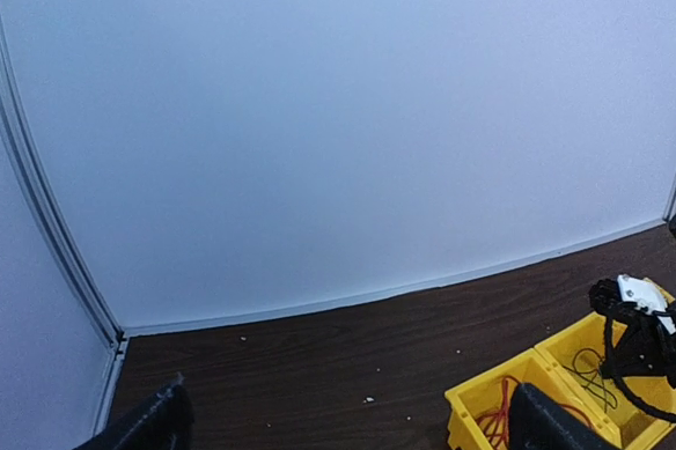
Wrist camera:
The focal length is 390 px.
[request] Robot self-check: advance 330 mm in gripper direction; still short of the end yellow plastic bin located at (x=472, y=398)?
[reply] No.
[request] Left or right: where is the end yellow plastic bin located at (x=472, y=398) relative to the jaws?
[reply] right
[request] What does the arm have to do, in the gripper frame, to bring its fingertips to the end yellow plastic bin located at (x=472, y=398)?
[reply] Right: 131 mm; down: 244 mm; forward: 186 mm.
